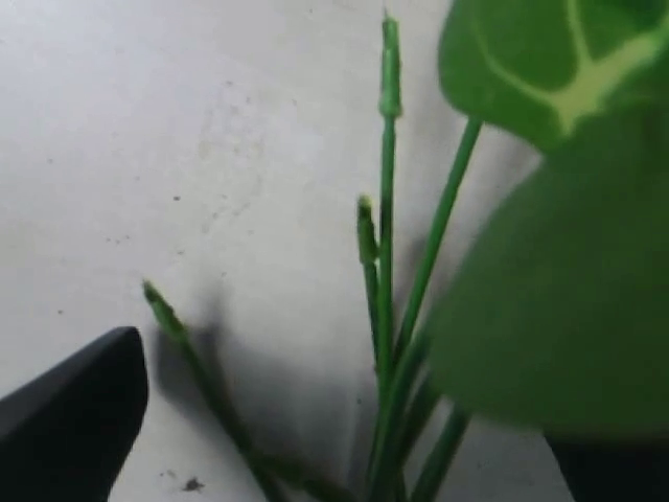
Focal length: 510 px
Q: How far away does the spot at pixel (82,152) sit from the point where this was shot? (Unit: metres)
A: 0.121 m
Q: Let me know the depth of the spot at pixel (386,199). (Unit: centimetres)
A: 12.3 cm
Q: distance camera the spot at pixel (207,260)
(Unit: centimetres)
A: 12.7 cm
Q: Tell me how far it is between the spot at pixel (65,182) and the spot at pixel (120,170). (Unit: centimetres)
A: 1.3 cm
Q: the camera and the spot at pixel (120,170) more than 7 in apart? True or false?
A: False
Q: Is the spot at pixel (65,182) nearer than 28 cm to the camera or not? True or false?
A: True
